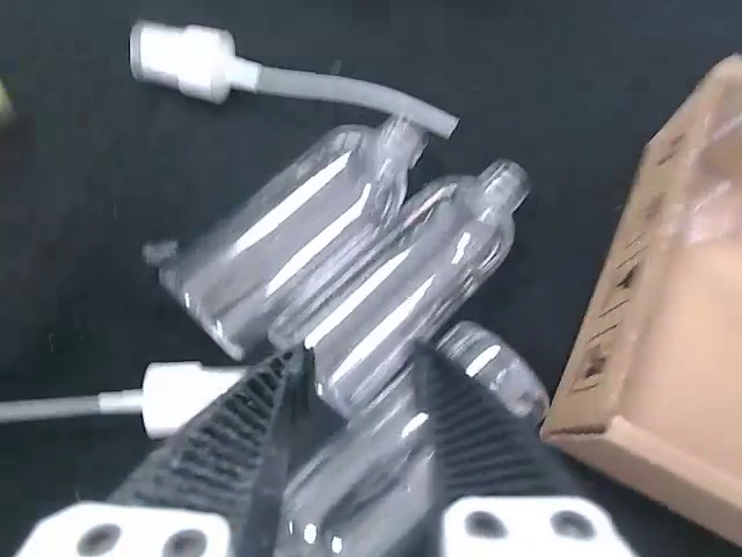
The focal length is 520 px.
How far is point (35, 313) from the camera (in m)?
0.201
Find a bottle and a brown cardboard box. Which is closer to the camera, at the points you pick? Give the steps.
Bottle: at (449, 238), depth ≈ 18.8 cm
Brown cardboard box: at (647, 405), depth ≈ 20.9 cm
Compare the depths: 18.8 < 20.9
Closer: bottle
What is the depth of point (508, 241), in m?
0.202
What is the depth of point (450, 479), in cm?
8.9
